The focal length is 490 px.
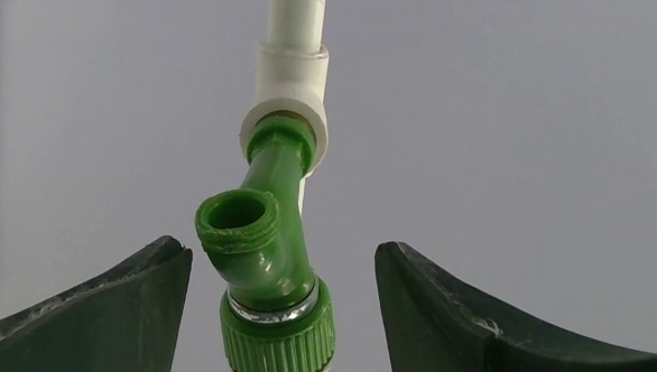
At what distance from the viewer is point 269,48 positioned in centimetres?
21.5

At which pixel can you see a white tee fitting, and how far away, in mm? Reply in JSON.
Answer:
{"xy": [287, 94], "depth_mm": 204}

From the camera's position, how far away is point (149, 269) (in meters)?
0.10

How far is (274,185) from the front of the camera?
0.14 meters

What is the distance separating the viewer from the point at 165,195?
0.63 metres

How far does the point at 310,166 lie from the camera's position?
0.20 meters

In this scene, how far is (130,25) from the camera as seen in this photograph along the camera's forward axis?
0.60 metres

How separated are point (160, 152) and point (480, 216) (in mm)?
439

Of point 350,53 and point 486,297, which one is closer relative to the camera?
point 486,297

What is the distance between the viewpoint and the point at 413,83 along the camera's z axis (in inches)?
25.47

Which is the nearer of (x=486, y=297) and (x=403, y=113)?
(x=486, y=297)

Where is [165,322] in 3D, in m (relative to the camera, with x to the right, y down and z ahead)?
(-0.041, 0.034, 0.117)

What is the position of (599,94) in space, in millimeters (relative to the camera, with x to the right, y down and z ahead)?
(360, -122, 672)

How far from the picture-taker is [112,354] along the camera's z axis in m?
0.08

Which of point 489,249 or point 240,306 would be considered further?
point 489,249

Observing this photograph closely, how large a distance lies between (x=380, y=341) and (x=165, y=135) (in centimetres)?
40.9

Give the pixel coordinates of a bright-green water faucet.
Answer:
(267, 273)

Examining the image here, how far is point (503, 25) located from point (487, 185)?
21.2 cm

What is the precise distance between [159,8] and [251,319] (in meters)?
0.57
